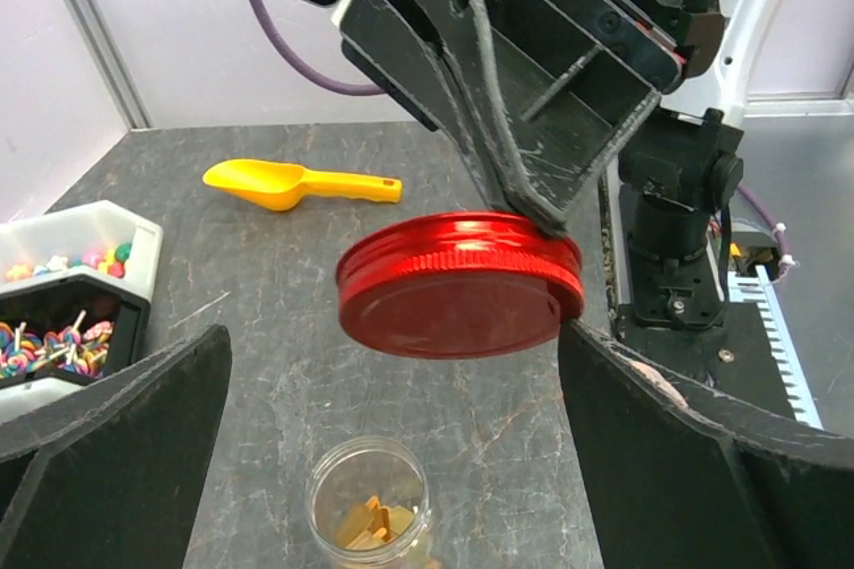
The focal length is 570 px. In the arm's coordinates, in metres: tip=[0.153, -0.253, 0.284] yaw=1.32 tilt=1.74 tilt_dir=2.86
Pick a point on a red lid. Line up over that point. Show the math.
Red lid: pixel (457, 283)
Where the gripper would land: (391, 336)
Gap right in the image ≈ 0.019 m
Gap up in the image ≈ -0.011 m (measured in the arm's xy plane; from this camera angle, the point appears above the landing spot)
Image right, in the arm's axes = (cos(yaw), sin(yaw)) = (cos(1.32), sin(1.32)) = (0.248, 0.969)
Image up, in the arm's axes = (-sin(yaw), cos(yaw)) = (-0.969, 0.248)
Move = gap right · image right + gap up · image up = 0.019 · (0.248, 0.969) + (-0.011) · (-0.969, 0.248) = (0.015, 0.016) m
Target = tip + move = (0.153, -0.253) + (0.015, 0.016) = (0.168, -0.237) m
Length of the move = √(0.015² + 0.016²) = 0.022 m
Already lined up (within 0.02 m)? 0.022 ≥ 0.02, so no
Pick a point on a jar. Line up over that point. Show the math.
Jar: pixel (368, 468)
Where the gripper would land: (391, 336)
Gap right in the image ≈ -0.048 m
Gap up in the image ≈ 0.070 m (measured in the arm's xy plane; from this camera angle, the point appears below the landing spot)
Image right, in the arm's axes = (cos(yaw), sin(yaw)) = (cos(1.32), sin(1.32)) = (0.248, 0.969)
Image up, in the arm's axes = (-sin(yaw), cos(yaw)) = (-0.969, 0.248)
Move = gap right · image right + gap up · image up = -0.048 · (0.248, 0.969) + 0.070 · (-0.969, 0.248) = (-0.080, -0.029) m
Target = tip + move = (0.153, -0.253) + (-0.080, -0.029) = (0.073, -0.282) m
Length of the move = √((-0.080)² + (-0.029)²) = 0.085 m
Already lined up (within 0.02 m)? 0.085 ≥ 0.02, so no
